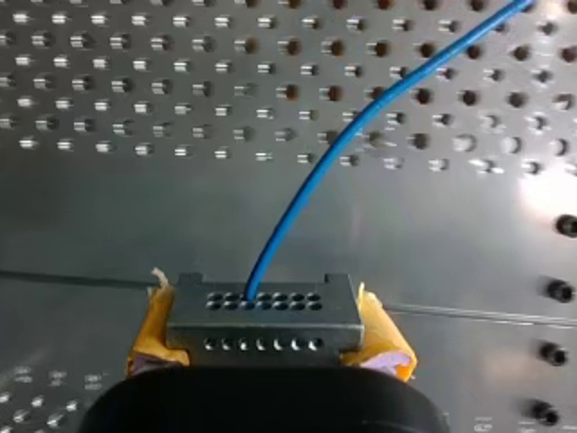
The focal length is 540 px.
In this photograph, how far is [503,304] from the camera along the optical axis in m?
0.261

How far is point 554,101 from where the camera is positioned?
24.7 cm

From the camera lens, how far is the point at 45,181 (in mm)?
271

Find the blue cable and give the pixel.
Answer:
[323, 170]

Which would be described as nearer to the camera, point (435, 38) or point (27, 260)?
point (435, 38)

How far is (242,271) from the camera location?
0.880 ft

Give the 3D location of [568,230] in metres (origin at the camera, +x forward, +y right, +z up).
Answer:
(0.254, 0.126, -0.006)

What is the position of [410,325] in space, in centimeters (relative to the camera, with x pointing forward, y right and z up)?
(26.6, 5.9, -5.3)

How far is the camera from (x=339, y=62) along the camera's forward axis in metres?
0.252

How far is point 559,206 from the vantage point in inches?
9.96

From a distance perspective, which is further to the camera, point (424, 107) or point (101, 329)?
point (101, 329)

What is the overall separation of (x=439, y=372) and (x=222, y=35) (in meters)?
0.191

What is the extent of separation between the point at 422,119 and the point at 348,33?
2.03 inches

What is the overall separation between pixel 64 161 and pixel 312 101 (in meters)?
0.127

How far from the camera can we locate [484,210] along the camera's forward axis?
0.840 ft

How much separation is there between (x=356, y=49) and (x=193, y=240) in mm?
119

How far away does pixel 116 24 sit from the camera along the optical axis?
0.844 feet
